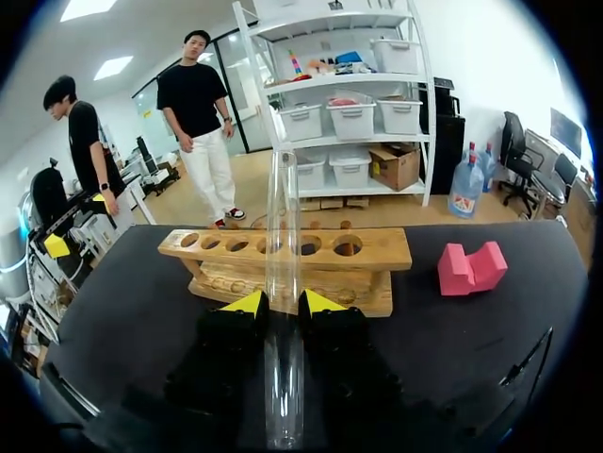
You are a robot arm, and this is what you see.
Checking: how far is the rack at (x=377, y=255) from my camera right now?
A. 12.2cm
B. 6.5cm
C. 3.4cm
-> A.
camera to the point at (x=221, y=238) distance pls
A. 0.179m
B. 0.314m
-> A.
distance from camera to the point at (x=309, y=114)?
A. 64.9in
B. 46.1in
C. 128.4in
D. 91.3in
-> B.
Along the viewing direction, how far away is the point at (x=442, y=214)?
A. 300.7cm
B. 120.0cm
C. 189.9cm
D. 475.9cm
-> B.
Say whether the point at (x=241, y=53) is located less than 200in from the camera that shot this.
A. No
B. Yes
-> B.
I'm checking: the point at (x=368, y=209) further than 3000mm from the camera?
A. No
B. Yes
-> A.
